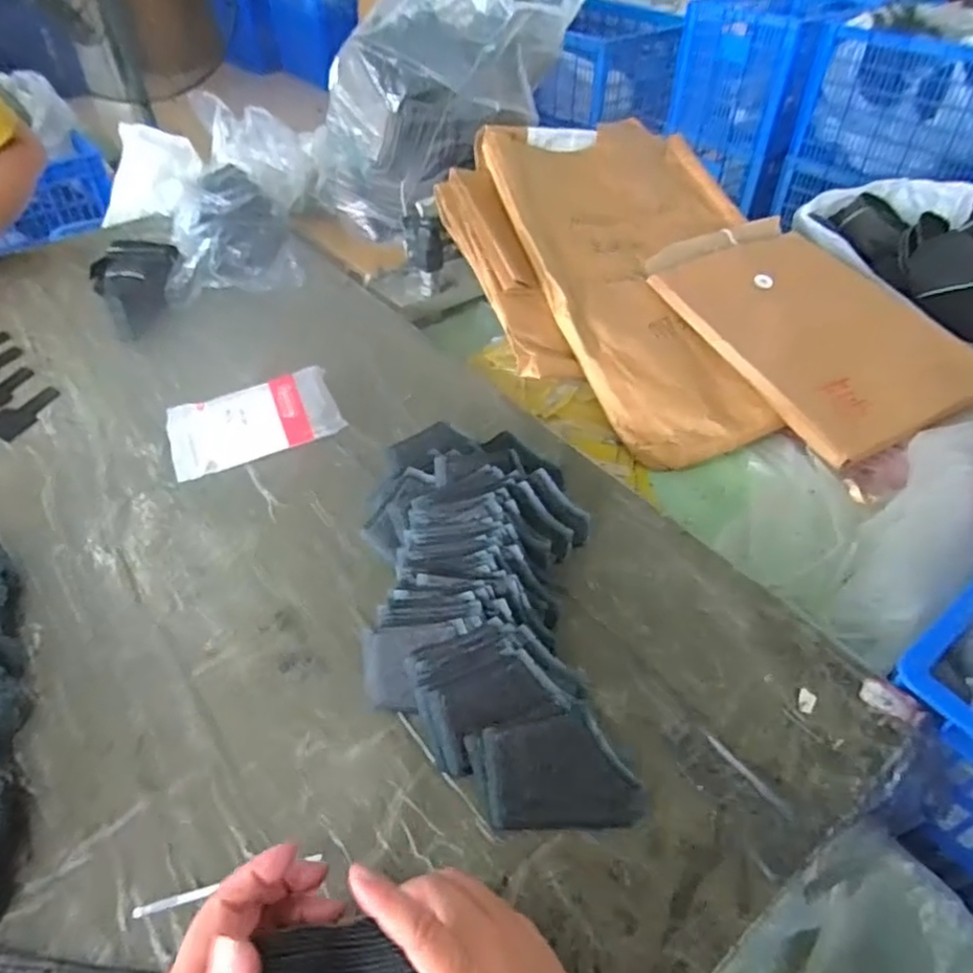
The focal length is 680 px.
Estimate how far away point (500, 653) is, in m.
0.52
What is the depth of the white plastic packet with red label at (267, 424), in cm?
72.7
